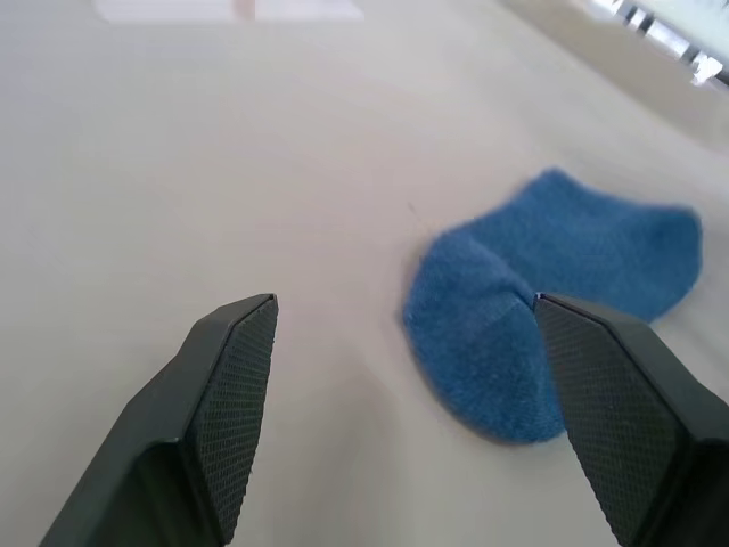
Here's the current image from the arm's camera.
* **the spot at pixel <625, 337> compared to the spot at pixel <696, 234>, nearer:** the spot at pixel <625, 337>
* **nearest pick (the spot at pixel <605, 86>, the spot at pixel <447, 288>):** the spot at pixel <447, 288>
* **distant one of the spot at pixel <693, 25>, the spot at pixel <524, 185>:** the spot at pixel <693, 25>
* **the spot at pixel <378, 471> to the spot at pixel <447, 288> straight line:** 0.07 meters
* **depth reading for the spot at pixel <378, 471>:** 0.11 meters
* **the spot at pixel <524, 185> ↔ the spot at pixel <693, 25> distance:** 0.29 meters
